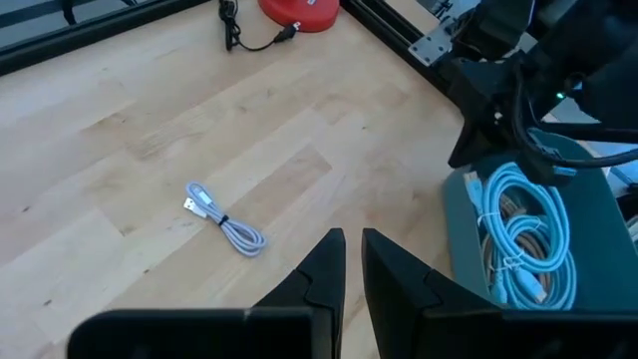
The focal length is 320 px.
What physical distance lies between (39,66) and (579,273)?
0.76 m

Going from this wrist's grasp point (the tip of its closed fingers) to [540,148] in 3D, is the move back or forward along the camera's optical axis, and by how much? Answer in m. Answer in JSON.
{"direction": "forward", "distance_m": 0.191}

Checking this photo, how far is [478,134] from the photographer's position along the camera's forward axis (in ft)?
1.18

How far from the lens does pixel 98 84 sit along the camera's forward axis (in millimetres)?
411

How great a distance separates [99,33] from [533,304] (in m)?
0.66

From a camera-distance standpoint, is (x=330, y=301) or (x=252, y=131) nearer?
(x=330, y=301)

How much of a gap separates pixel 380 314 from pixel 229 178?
0.35 meters

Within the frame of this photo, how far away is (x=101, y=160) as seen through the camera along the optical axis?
37.2 cm

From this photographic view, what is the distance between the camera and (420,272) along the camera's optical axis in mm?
73

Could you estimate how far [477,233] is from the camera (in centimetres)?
38.2

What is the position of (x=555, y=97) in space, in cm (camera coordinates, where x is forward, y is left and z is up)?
(30.0, -22.0, 8.1)

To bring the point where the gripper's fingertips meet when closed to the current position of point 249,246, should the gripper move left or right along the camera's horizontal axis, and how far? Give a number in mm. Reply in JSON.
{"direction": "left", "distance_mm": 93}

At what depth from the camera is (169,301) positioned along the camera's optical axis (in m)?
0.33

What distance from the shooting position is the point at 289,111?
18.84 inches

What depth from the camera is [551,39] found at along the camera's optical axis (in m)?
0.29

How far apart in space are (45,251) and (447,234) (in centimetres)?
47.6

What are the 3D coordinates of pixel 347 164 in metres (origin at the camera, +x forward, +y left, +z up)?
(0.466, -0.037, 0.027)

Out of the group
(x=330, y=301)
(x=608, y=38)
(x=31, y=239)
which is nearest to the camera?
(x=330, y=301)

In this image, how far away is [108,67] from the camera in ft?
1.40

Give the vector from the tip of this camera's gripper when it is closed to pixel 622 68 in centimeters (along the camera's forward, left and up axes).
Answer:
(11.6, -20.2, 10.0)

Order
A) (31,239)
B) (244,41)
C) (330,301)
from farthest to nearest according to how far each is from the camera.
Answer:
(244,41), (31,239), (330,301)

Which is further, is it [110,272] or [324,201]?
[324,201]

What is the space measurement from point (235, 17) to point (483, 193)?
18.44 inches

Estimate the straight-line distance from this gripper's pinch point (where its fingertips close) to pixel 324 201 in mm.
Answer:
319

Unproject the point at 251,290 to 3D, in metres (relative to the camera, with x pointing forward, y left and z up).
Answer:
(0.355, 0.077, -0.119)

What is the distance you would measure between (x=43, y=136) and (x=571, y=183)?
69.8 centimetres

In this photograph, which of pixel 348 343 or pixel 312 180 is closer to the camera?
pixel 348 343
